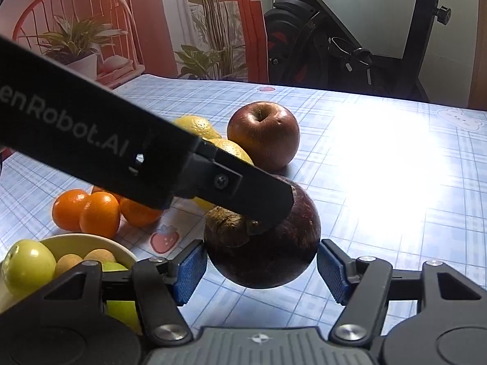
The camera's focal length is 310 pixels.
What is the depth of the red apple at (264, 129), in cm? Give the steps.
Physical size ≈ 6.4 cm
Edges: (241, 107), (293, 157)
Size in the image = √((293 - 241)² + (157 - 107)²) = 72 px
Distance = focal length · physical size / size in the image = 310 · 6.4 / 72 = 27.6 cm
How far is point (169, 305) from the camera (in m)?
0.069
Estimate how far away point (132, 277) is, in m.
0.084
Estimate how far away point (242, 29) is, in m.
1.075
